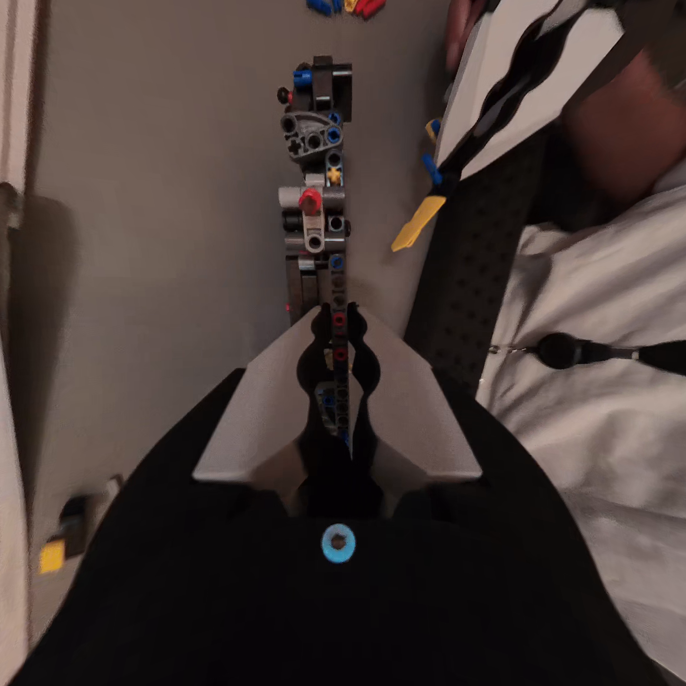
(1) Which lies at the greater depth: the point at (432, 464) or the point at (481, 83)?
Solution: the point at (481, 83)
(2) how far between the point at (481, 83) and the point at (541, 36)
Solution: 0.055 m
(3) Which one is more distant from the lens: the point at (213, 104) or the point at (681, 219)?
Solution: the point at (681, 219)
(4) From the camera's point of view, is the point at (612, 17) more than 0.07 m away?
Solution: yes
